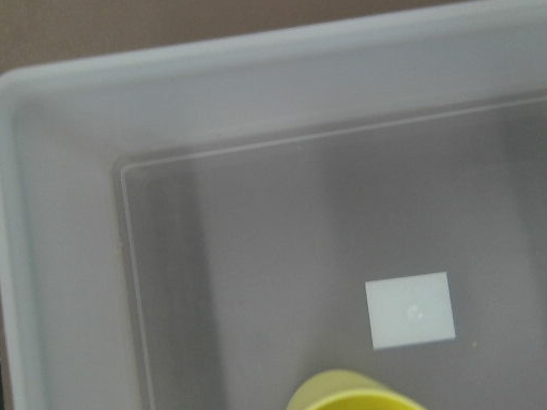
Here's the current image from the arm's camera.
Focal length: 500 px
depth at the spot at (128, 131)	9 in
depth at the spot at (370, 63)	8 in
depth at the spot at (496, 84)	11 in
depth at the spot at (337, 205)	11 in
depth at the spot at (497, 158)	11 in
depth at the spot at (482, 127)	11 in
